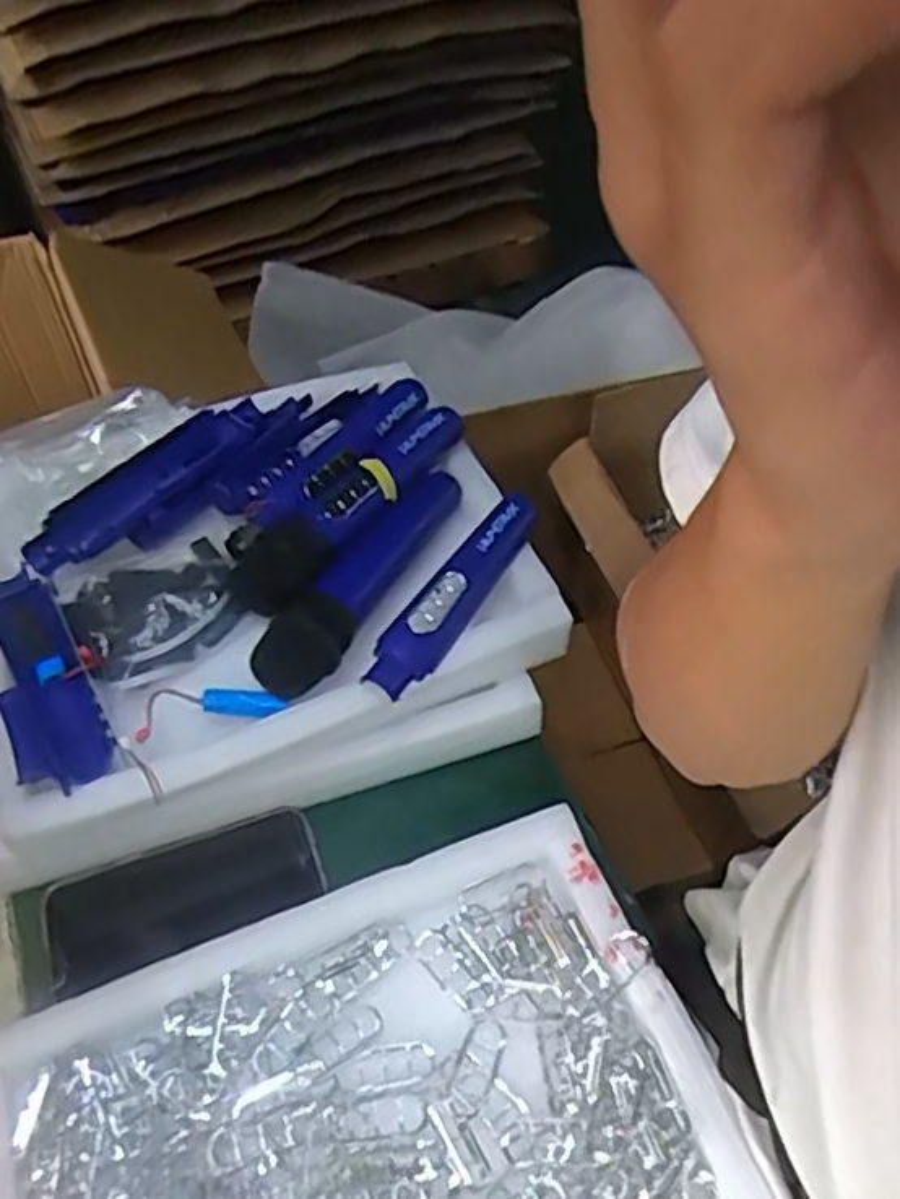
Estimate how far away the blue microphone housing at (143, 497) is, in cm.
65.6
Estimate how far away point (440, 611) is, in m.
0.595
